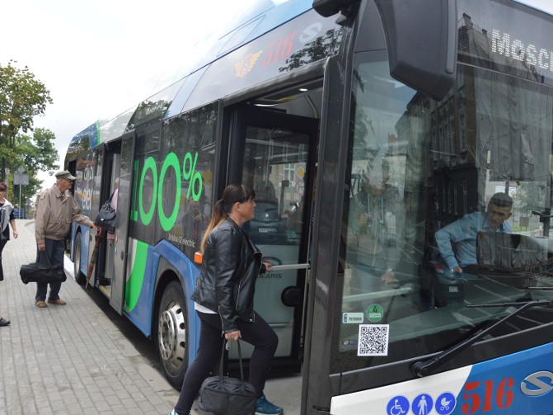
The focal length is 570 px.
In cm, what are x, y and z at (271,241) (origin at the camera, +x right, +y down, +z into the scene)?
(-4, 28, 472)

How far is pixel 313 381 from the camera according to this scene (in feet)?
9.33

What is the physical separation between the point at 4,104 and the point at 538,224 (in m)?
43.6

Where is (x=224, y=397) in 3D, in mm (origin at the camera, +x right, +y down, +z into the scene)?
(-336, 1226, 3640)

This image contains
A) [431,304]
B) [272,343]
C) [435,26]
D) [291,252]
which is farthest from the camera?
[291,252]

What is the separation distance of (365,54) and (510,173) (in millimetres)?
1012

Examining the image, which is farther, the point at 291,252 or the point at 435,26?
the point at 291,252

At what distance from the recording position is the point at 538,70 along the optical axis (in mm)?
3058

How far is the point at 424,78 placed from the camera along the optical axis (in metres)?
2.36

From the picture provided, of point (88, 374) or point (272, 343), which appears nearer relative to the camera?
point (272, 343)

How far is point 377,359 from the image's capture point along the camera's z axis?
279 centimetres

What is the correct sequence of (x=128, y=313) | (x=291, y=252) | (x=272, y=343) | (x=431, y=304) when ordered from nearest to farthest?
(x=431, y=304) → (x=272, y=343) → (x=291, y=252) → (x=128, y=313)

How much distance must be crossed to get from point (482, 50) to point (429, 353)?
1.56 meters

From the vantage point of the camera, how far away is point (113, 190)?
8266 millimetres

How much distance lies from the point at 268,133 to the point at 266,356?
1719 millimetres

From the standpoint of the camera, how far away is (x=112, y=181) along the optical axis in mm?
8417

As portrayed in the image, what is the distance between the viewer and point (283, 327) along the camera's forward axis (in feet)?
16.0

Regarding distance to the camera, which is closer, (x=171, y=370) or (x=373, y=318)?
(x=373, y=318)

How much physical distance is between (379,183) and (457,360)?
0.97 metres

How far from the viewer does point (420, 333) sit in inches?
111

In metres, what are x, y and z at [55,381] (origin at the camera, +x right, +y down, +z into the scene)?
(-2.02, 1.59, 5.17)

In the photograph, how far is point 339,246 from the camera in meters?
2.78

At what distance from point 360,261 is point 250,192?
49.1 inches
